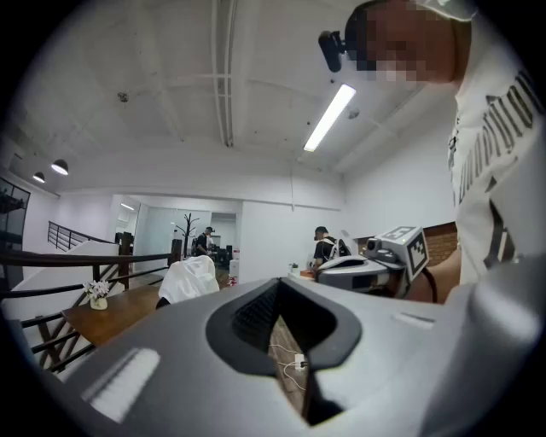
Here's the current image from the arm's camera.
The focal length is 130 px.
Find any garment. Give the pixel, then the depth in meters. If it isn't there, say "N/A". -> (189, 279), 0.5 m
I'd like to know the distance between pixel (328, 140) and pixel (176, 169). (Unit: meters) Round it. -> about 3.3 m
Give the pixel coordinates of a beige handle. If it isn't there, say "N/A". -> N/A
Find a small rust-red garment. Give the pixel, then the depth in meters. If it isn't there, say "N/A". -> N/A
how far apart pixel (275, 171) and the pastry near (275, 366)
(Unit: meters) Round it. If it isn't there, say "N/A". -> N/A
